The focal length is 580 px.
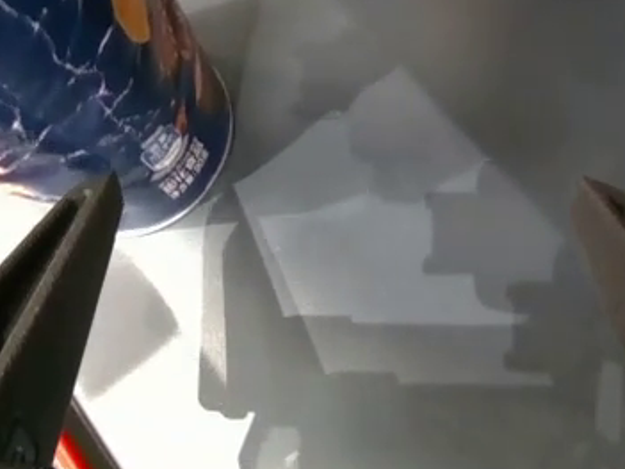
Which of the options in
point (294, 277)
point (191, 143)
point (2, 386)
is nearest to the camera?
point (2, 386)

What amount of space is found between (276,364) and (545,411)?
0.262 ft

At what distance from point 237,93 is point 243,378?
0.095 m

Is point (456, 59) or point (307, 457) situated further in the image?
point (456, 59)

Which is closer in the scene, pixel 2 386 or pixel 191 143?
pixel 2 386

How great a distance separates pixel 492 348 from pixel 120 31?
5.31 inches

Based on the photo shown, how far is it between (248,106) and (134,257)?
0.064 metres

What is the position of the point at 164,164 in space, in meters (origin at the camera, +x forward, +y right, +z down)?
(0.149, -0.038, -0.018)

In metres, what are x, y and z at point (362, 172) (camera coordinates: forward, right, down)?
(0.191, 0.016, -0.021)

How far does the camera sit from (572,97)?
0.194 metres

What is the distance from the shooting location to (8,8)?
0.267ft

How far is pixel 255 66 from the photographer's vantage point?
7.94 inches

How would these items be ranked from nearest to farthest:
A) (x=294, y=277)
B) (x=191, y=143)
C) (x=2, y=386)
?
(x=2, y=386) < (x=191, y=143) < (x=294, y=277)

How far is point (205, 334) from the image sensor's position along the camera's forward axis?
7.11 inches

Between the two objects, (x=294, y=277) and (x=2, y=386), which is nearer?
(x=2, y=386)

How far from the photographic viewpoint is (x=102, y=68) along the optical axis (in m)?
0.105

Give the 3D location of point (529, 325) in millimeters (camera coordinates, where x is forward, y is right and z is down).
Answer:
(178, 66, 27)

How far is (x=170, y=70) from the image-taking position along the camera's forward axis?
130mm

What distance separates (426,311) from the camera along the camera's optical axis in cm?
18.0

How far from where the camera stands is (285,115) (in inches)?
7.76

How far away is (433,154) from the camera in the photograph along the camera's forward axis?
7.54 inches

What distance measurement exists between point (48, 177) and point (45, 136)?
0.018 meters

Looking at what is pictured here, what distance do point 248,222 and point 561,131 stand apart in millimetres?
108
